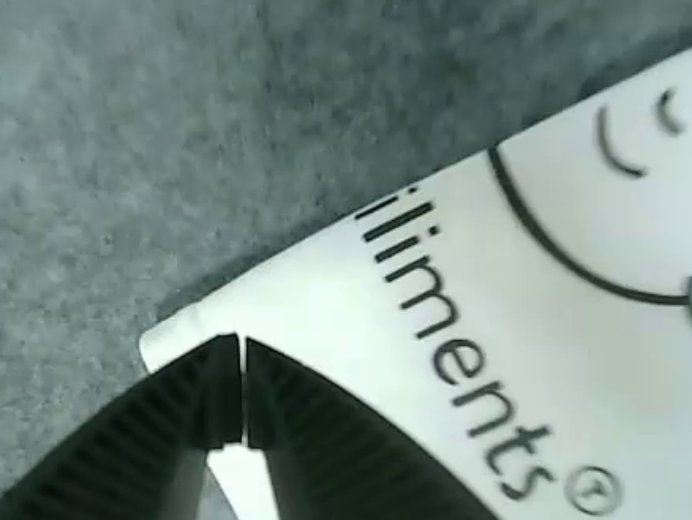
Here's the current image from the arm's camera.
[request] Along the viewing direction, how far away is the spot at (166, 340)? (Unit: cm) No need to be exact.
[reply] 20 centimeters
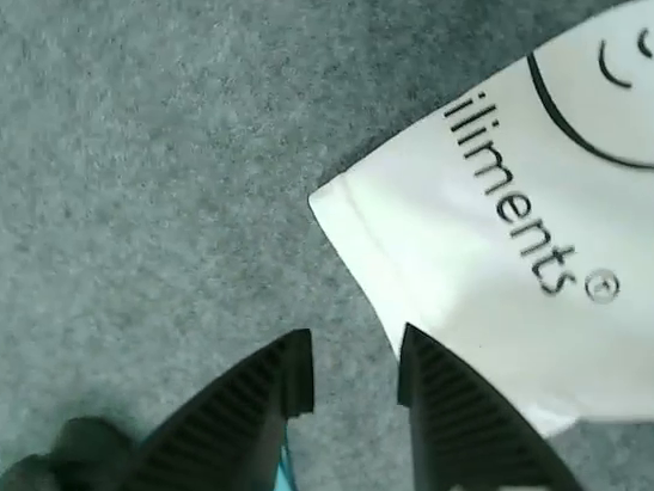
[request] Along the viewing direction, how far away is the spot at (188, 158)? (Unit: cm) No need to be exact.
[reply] 26 centimeters
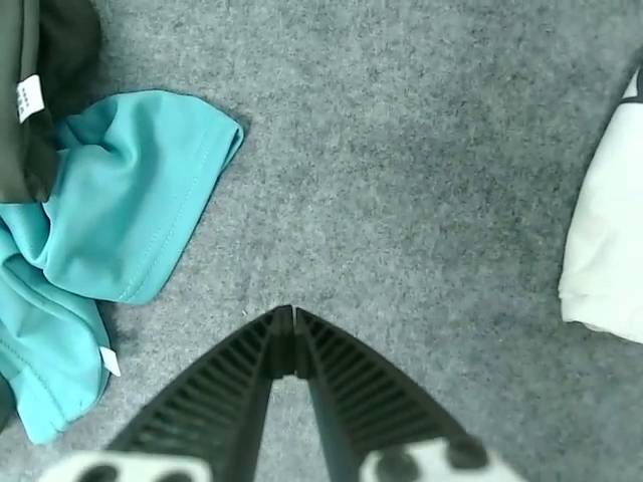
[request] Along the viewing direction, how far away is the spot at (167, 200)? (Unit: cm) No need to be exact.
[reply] 23 centimeters
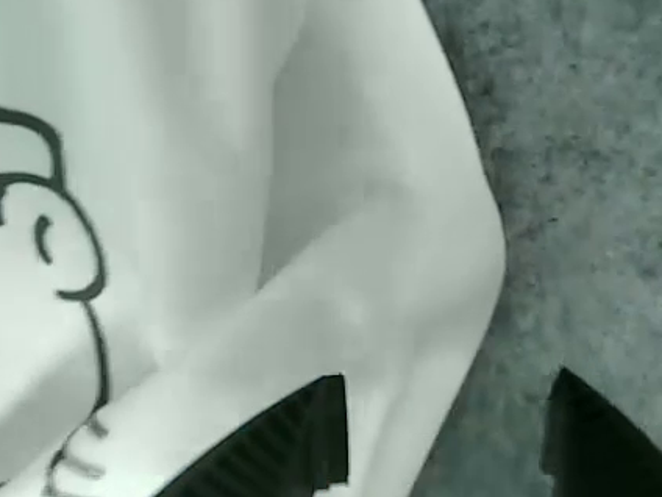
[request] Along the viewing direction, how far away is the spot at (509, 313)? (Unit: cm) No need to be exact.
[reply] 14 centimeters
